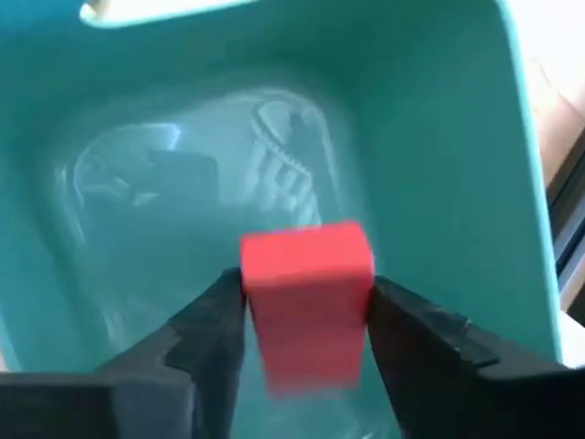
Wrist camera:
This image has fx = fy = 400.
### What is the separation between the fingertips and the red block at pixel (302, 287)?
1.7 centimetres

